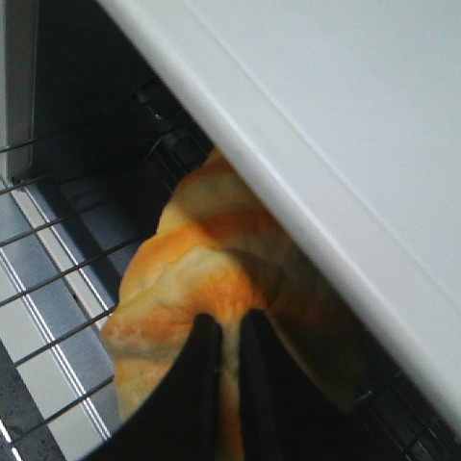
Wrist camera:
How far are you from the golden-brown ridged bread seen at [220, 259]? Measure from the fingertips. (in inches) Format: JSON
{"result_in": 0.9}

